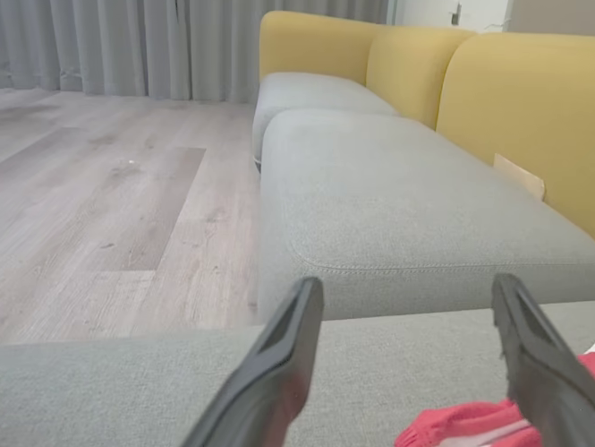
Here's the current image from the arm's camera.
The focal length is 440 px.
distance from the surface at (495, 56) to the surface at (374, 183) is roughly 70 centimeters
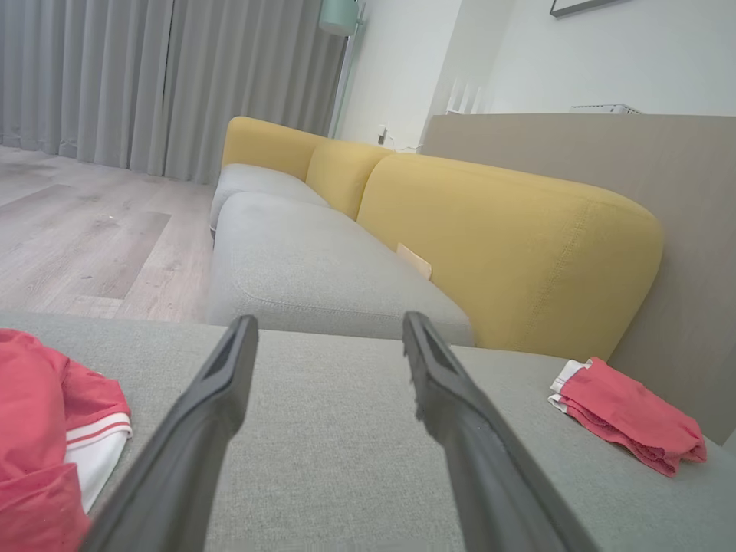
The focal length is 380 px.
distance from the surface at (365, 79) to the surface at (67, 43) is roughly 238 centimeters
